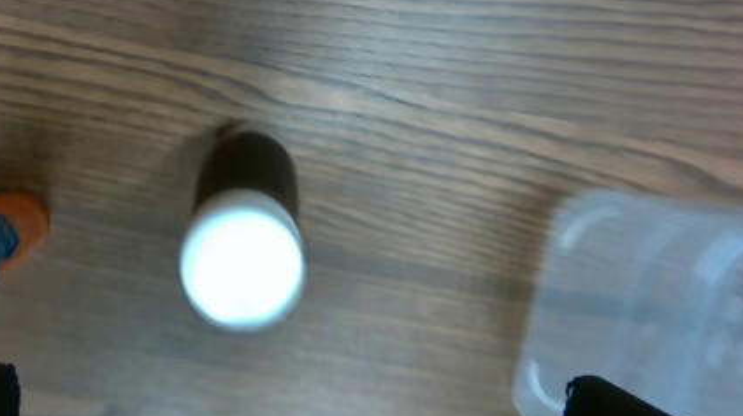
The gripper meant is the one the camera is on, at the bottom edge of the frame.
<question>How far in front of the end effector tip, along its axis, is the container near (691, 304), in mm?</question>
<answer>Estimated 143 millimeters.</answer>
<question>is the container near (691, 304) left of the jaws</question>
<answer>No.</answer>
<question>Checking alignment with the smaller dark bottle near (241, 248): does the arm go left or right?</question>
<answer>Hmm, left.</answer>
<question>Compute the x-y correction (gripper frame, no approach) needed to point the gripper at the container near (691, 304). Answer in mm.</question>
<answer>To center the container near (691, 304) on the tool axis, the gripper moves 188 millimeters to the right and 90 millimeters down.</answer>
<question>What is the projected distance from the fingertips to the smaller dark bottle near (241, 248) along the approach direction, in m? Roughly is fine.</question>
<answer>The smaller dark bottle near (241, 248) is 0.04 meters ahead.</answer>
